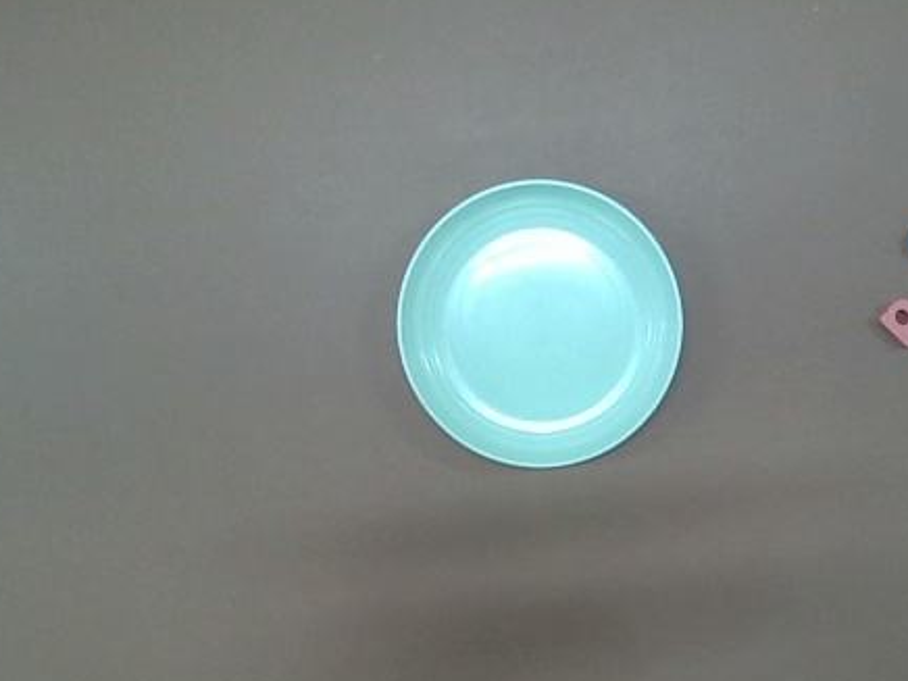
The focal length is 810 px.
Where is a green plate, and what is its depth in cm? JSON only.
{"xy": [538, 311], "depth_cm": 57.5}
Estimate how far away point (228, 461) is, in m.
0.599
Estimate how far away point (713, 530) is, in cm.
60.5
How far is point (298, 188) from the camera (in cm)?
56.6
